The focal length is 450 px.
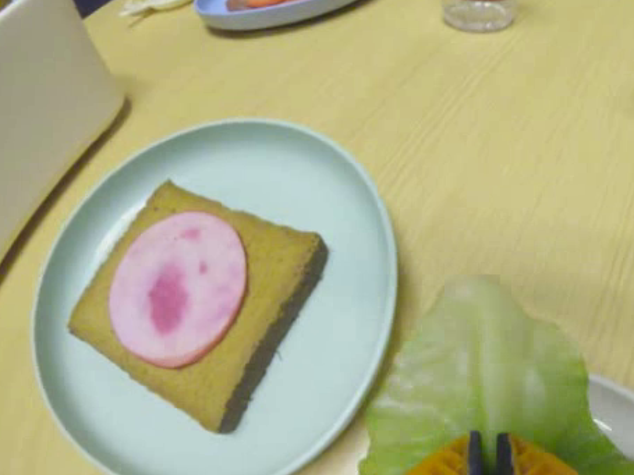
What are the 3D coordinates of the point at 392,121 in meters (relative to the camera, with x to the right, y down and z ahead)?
(0.042, -0.081, 0.264)

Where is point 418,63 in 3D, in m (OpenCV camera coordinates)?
(0.064, -0.145, 0.299)

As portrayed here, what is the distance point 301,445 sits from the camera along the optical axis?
0.526ft

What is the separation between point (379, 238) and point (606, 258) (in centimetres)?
10.8

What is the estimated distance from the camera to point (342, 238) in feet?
0.694

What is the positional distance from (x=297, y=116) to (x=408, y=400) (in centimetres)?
21.3

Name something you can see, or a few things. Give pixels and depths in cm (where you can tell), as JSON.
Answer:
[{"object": "pale green lettuce leaf", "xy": [489, 367]}, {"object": "pale green plate", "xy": [350, 199], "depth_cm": 21.1}, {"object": "round wooden table", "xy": [573, 199], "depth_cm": 20.2}, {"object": "round pink ham slice", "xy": [179, 287], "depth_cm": 19.7}]

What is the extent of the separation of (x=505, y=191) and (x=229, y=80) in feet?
0.792

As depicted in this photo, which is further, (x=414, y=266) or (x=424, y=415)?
(x=414, y=266)

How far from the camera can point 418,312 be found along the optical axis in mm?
188

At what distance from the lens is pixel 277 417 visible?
0.173 m

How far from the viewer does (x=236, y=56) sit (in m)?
0.359

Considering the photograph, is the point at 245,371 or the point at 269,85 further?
the point at 269,85

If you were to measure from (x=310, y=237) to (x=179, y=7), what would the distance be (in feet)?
1.560

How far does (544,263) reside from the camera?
0.185 m

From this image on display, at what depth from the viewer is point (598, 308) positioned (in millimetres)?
165

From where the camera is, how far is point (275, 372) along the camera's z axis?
0.186 metres

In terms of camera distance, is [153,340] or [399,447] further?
[153,340]
